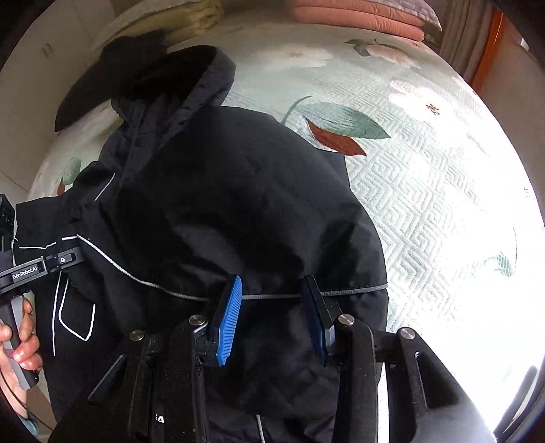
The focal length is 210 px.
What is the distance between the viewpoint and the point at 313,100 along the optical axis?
0.295 metres

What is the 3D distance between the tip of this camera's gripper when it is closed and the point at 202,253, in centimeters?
5.2

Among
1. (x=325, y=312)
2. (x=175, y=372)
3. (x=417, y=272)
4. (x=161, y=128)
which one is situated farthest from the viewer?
(x=161, y=128)

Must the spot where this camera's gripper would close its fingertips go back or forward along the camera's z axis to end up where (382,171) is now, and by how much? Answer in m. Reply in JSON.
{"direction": "forward", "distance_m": 0.103}

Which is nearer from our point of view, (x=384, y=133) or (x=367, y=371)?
(x=367, y=371)

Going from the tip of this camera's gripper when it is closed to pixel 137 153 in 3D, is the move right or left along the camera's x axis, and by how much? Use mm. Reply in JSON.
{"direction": "left", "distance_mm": 193}

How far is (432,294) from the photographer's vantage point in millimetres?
173

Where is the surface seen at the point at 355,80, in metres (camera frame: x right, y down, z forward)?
(0.165, -0.291, 0.318)

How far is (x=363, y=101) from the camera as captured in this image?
29.0 centimetres

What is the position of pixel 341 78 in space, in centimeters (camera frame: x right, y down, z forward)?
(13.7, -29.3, 32.2)

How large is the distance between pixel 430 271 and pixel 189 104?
0.386 m

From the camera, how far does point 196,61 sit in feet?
0.864

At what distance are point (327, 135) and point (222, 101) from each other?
17.8 cm

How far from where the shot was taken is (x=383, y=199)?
218mm

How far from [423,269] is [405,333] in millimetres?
166

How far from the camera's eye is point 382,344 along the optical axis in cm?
6.3

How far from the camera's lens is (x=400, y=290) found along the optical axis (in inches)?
7.08

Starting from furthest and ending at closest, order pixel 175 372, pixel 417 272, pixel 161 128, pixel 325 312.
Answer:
1. pixel 161 128
2. pixel 417 272
3. pixel 325 312
4. pixel 175 372

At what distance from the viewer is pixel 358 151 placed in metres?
0.248

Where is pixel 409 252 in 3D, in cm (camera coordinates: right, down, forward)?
(15.0, 2.9, 19.3)

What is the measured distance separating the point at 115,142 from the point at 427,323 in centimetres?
50.4

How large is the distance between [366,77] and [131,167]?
18.22 inches

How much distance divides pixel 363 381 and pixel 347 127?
0.302m

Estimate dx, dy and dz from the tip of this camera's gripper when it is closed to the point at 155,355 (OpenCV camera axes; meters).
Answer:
(-0.043, 0.009, -0.074)

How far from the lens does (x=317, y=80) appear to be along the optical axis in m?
0.322

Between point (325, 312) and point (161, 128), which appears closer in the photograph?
point (325, 312)
